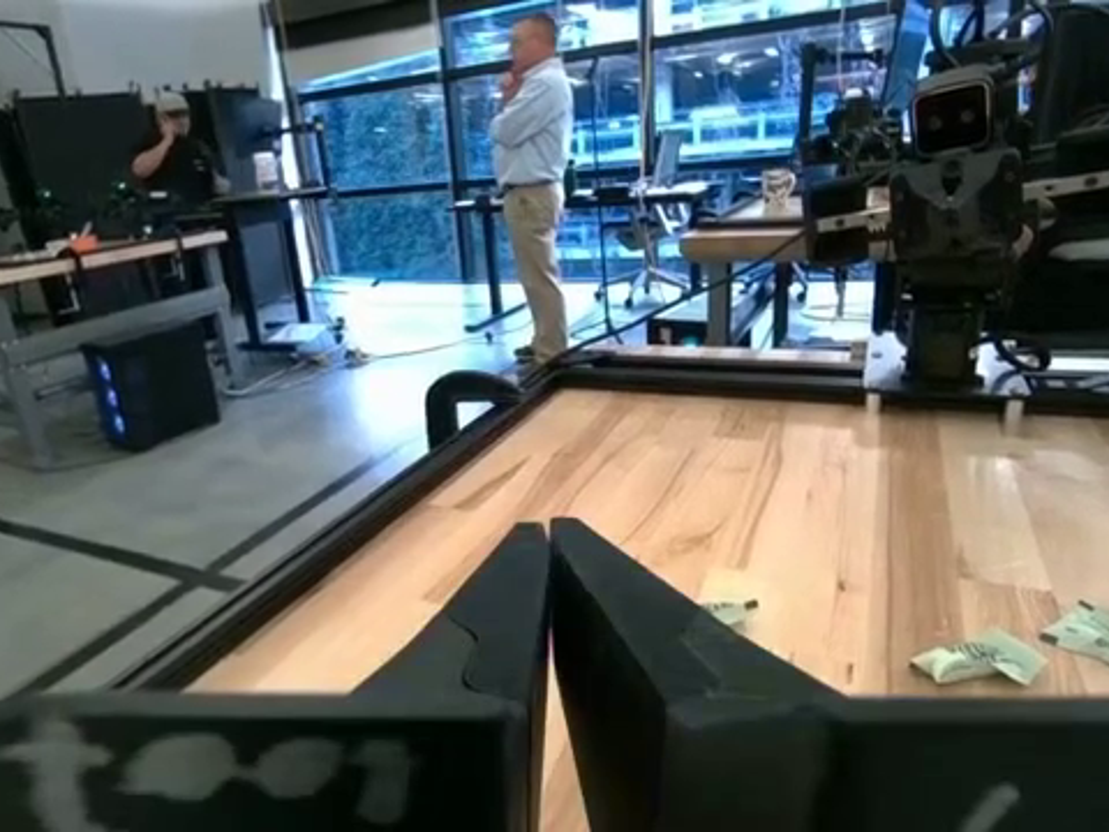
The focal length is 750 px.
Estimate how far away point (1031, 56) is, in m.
0.512
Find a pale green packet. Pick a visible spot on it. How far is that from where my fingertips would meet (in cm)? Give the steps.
Where the fingertips would meet: at (555, 556), depth ≈ 11.0 cm
Pale green packet: at (992, 655), depth ≈ 35.5 cm
Forward = object depth - fingertip depth = 35.5 - 11.0 = 24.5 cm
Right of the fingertips ≈ 23.3 cm
Down from the fingertips ≈ 9.1 cm
Total distance = √(forward² + right² + down²) = √(24.5² + 23.3² + 9.1²) = 35.0 cm
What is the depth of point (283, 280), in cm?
495.1
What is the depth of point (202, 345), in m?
3.684
